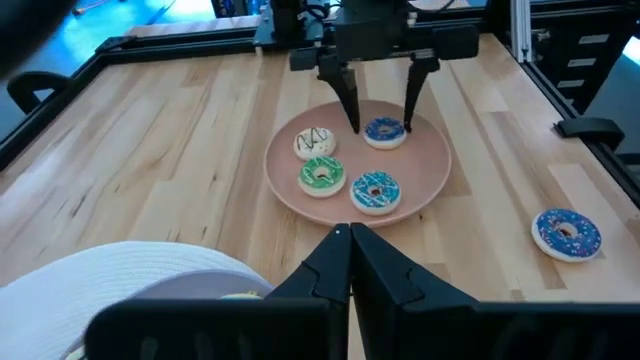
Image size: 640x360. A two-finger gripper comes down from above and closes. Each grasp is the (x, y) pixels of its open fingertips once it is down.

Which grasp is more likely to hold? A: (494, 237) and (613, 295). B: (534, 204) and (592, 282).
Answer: B

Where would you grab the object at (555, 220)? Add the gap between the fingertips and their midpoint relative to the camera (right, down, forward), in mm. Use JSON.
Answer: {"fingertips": [[520, 215], [608, 266]], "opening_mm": 72, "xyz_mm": [207, 48, 279]}

